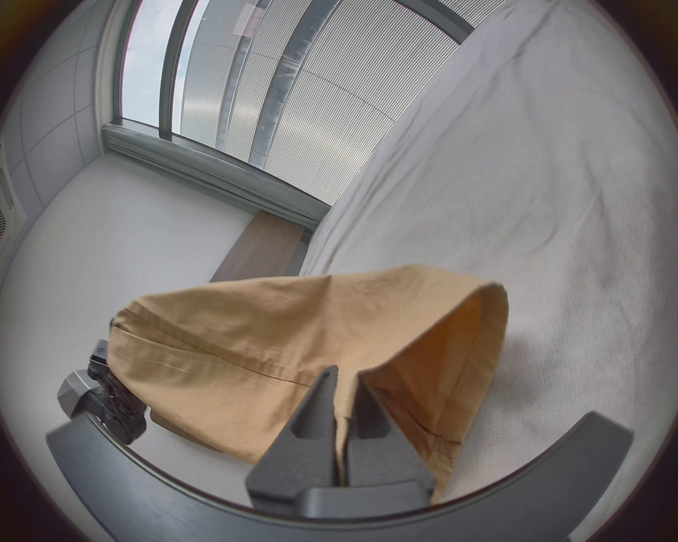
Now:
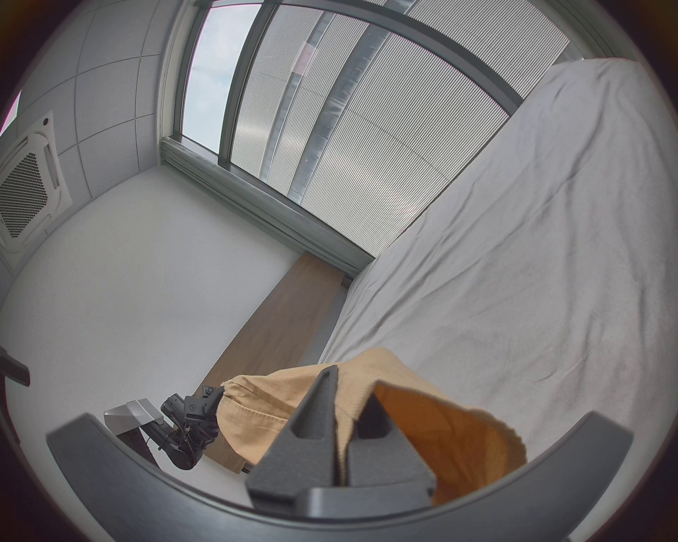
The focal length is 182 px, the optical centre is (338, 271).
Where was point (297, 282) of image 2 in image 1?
[253, 242]
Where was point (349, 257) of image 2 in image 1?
[306, 210]
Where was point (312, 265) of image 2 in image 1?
[268, 223]
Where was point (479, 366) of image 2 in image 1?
[434, 260]
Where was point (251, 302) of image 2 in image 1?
[208, 271]
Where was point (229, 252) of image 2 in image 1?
[180, 224]
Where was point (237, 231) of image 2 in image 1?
[186, 202]
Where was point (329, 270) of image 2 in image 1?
[288, 226]
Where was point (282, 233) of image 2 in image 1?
[233, 194]
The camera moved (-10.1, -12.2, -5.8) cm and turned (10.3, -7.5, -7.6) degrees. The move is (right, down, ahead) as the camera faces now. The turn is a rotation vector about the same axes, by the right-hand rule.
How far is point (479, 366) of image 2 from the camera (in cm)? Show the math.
Match in image 1: (434, 260)
Lens distortion: too large to triangulate
Depth ~ 23.7 cm
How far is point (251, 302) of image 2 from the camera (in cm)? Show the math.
Match in image 1: (208, 271)
Lens distortion: too large to triangulate
Depth ~ 115.1 cm
